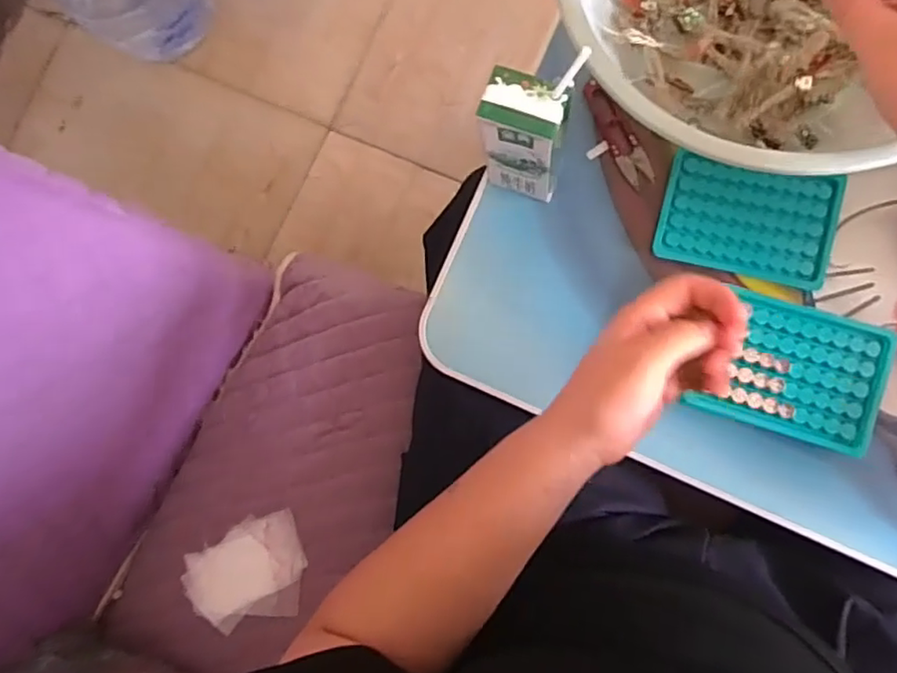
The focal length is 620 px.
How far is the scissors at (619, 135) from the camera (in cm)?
52.2
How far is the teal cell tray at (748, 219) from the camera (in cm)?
49.7
